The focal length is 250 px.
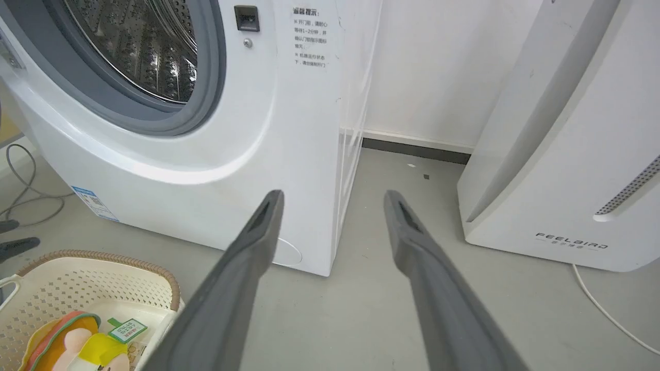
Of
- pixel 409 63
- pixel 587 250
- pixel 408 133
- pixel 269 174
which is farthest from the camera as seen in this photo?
pixel 408 133

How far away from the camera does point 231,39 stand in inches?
10.22

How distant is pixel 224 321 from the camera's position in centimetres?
6.0

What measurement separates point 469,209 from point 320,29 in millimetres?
563

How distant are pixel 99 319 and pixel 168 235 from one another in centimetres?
21.9

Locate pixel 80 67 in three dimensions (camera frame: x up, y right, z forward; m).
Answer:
(0.185, -0.398, 0.385)

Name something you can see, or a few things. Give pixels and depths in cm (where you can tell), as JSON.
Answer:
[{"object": "white cord", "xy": [600, 307]}, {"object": "toy", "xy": [72, 342], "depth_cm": 36.5}]

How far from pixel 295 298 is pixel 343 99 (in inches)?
16.42

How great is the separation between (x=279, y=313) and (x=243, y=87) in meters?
0.42

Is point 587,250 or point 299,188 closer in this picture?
point 299,188

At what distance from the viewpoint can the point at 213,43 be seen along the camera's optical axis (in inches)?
10.37

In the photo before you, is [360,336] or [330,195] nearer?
[330,195]

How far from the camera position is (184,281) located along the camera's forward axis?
53.6 cm

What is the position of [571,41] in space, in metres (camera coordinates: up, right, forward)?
(0.196, 0.333, 0.333)

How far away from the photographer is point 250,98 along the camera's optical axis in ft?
0.99

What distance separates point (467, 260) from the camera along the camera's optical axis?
599 millimetres

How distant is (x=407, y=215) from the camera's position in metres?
0.09

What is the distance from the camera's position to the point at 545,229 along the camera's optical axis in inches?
20.24
